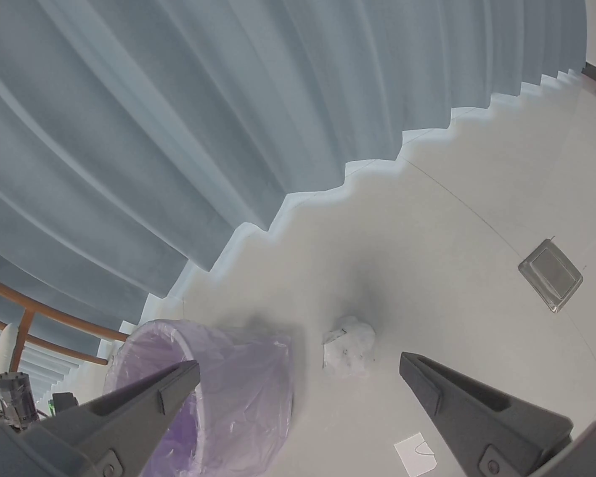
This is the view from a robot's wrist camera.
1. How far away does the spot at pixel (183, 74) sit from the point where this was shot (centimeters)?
~30.4 cm
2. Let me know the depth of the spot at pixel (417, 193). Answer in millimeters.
~481 mm
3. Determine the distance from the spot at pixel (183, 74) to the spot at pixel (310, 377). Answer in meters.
~0.593 m
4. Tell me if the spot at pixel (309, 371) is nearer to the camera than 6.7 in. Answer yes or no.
no
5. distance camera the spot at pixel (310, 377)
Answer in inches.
~14.1 in
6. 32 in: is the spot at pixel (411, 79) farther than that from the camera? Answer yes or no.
no
